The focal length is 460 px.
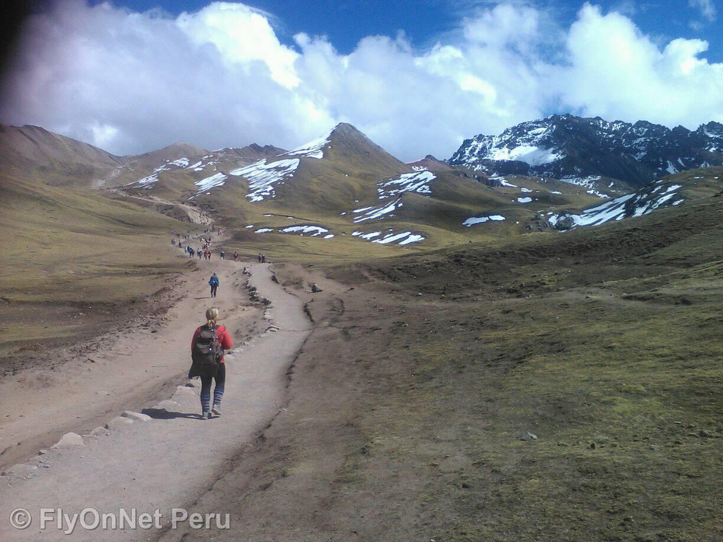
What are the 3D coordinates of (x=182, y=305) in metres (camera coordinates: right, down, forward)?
(-16.85, 3.25, 43.16)

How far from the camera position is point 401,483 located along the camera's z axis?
28.5ft

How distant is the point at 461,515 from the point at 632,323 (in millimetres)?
13133

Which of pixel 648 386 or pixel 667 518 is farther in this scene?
pixel 648 386

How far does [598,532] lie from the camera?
20.1 feet

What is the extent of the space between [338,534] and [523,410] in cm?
626

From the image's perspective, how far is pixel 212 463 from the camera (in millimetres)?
10602

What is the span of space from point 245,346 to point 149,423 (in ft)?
37.6

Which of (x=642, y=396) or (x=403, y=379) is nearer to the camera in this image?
(x=642, y=396)

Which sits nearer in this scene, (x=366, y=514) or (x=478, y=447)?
(x=366, y=514)

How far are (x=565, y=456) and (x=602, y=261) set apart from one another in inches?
1267

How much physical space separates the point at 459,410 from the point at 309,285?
128ft

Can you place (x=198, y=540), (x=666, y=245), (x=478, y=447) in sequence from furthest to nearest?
1. (x=666, y=245)
2. (x=478, y=447)
3. (x=198, y=540)

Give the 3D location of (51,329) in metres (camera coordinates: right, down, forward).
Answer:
(-24.17, 4.53, 35.75)

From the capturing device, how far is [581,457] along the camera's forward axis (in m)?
8.22

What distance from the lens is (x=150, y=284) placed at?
58.0 meters

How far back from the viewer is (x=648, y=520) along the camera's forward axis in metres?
6.11

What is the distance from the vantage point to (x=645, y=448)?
27.0 feet

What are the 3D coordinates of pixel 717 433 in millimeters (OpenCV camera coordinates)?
(6308, 2869, 8125)

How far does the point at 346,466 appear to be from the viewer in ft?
32.3

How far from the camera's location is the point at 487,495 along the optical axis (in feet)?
25.2

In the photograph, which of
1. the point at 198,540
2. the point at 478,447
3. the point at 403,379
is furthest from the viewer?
the point at 403,379

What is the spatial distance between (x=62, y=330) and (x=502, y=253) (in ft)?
127
